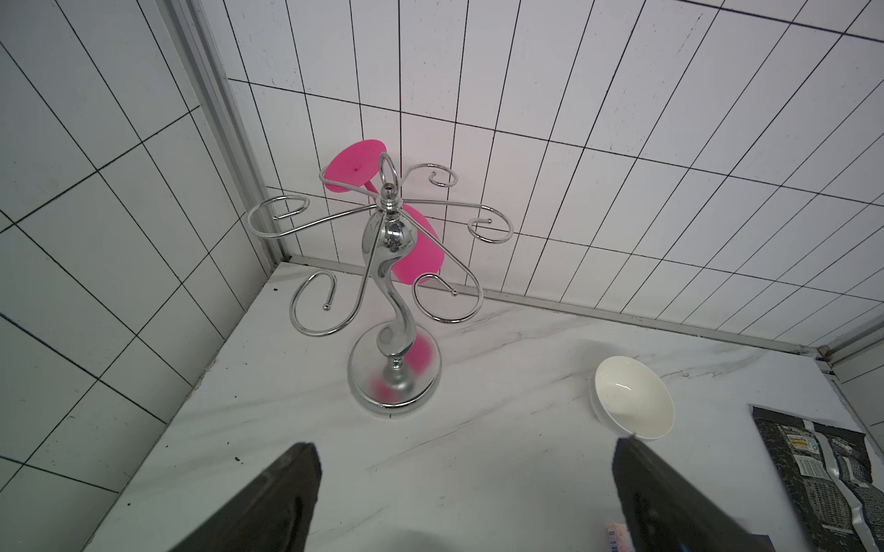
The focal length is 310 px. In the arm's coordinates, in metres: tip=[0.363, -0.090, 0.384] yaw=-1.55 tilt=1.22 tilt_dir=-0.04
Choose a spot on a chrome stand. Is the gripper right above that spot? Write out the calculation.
Chrome stand: at (394, 365)
Where the gripper would land: (405, 549)
Error right in the image: about -0.038 m
Error up in the image: about 0.203 m
Image right, in the arm's axes = (cos(yaw), sin(yaw)) = (cos(-1.55), sin(-1.55)) = (0.021, -1.000)
Image up, in the arm's axes = (-sin(yaw), cos(yaw)) = (1.000, 0.021)
Move = error right * image right + error up * image up = -0.038 * (0.021, -1.000) + 0.203 * (1.000, 0.021) = (0.202, 0.042) m
Goal = tip + move = (0.363, -0.090) + (0.202, 0.042) = (0.565, -0.048) m
Distance to move = sqrt(0.202^2 + 0.042^2) = 0.206 m
Lined up (within 0.02 m)? 0.206 >= 0.02, so no
